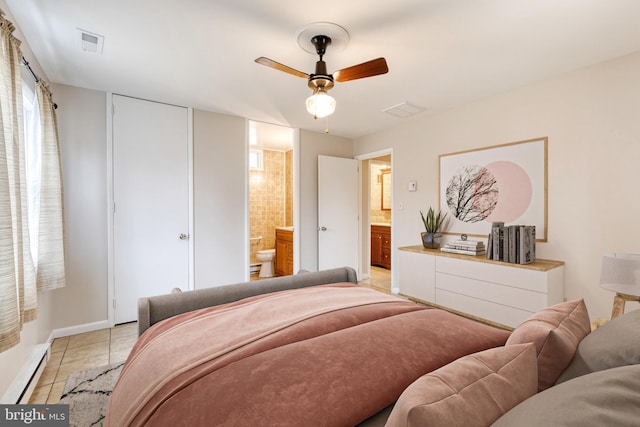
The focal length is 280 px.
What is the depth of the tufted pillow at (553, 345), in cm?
82.5
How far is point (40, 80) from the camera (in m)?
1.982
